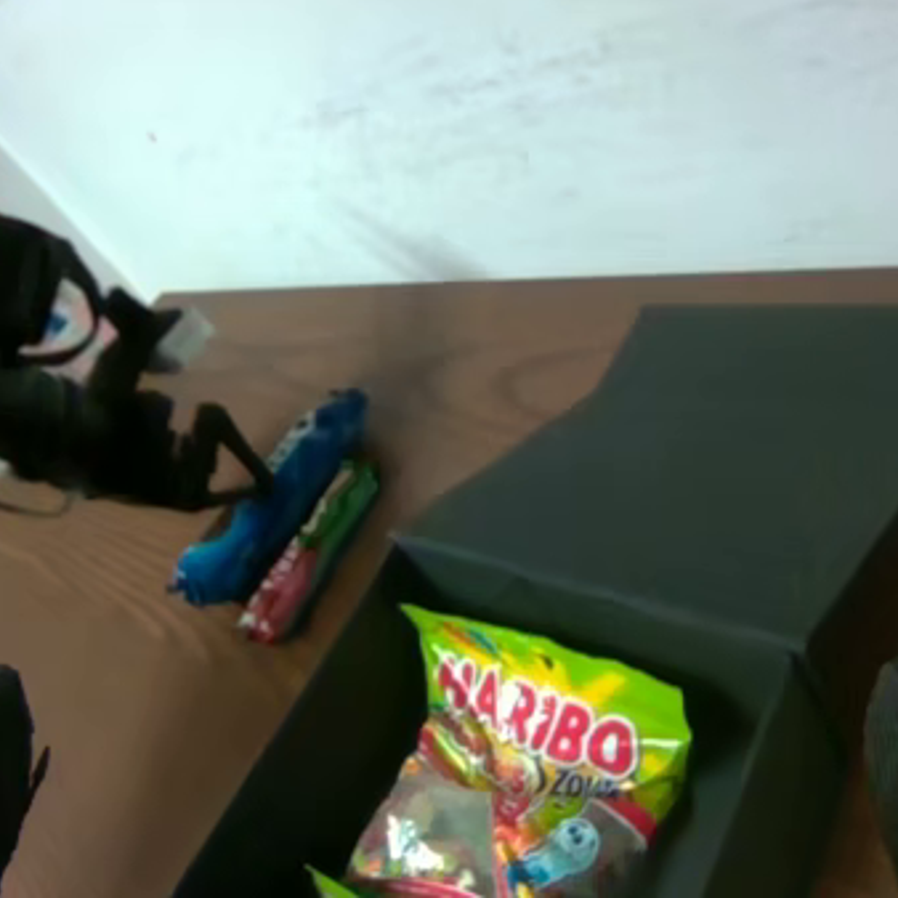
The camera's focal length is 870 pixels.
Question: Straight-line distance, gripper fingertips to the lid at (705,495)?
Answer: 31.4 cm

Question: Distance between end-effector fingertips and the candy bag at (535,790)?
Answer: 28.8 cm

